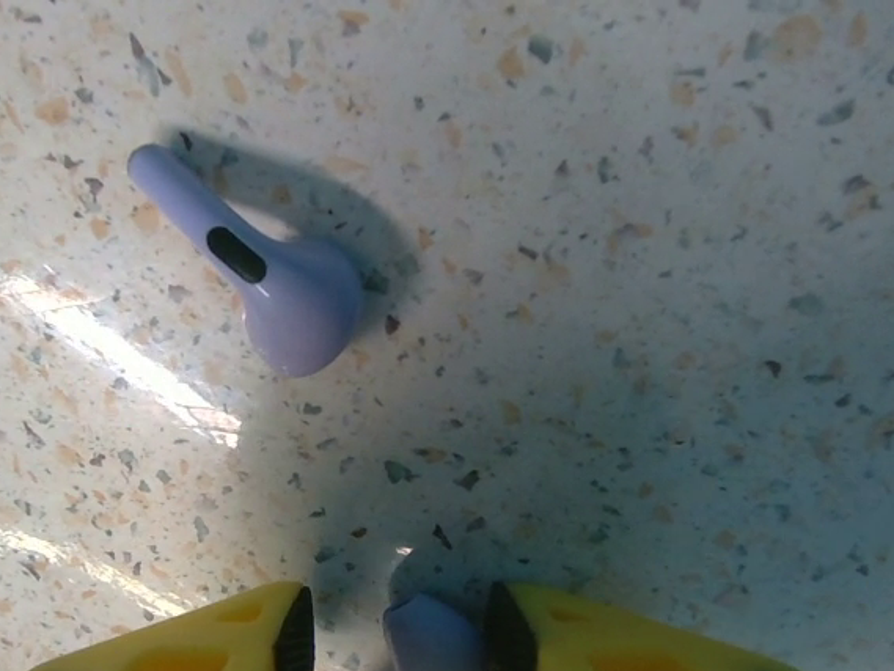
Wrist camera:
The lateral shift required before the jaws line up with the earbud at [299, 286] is 1.1 centimetres left.
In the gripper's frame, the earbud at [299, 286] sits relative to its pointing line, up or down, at 5.2 centimetres up.
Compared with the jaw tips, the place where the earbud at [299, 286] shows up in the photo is higher.
